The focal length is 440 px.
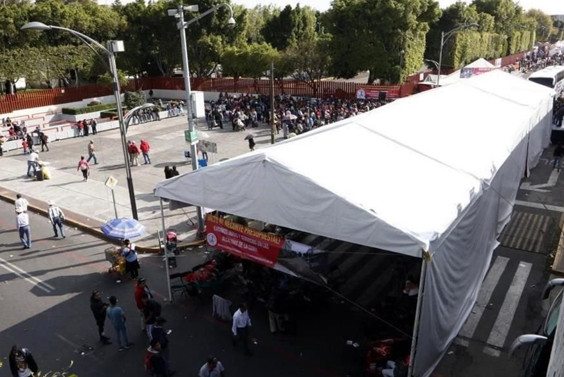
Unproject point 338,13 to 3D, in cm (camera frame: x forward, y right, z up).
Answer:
(3999, 514, 1585)

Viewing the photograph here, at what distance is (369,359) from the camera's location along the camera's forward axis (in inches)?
322

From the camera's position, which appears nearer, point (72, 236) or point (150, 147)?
point (72, 236)

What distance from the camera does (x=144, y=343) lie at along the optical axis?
31.1 ft

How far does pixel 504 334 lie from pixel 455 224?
3117mm

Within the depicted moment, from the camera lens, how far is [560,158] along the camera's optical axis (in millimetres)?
21580

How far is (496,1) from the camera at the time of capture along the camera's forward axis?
7011cm

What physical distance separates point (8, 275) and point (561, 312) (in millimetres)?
13134

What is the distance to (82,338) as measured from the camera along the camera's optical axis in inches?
380

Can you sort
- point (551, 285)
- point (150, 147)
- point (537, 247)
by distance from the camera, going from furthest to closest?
point (150, 147) → point (537, 247) → point (551, 285)

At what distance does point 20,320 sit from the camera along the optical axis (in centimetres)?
1030

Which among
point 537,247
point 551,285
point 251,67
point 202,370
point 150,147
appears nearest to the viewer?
point 202,370

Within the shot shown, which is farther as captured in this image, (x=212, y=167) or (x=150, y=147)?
(x=150, y=147)

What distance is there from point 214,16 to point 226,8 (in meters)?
1.48

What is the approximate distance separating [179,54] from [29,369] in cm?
4361

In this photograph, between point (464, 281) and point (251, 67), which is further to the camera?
point (251, 67)

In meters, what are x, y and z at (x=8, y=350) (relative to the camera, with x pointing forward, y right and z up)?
(9.33, -5.75, -3.41)

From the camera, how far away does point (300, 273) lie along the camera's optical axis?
366 inches

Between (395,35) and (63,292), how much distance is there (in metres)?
35.5

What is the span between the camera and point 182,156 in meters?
24.5

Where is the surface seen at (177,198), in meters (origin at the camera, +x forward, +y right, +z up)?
(9.98, -2.36, -0.22)

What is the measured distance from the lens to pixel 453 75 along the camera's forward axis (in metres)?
45.1

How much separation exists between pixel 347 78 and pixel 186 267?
1379 inches
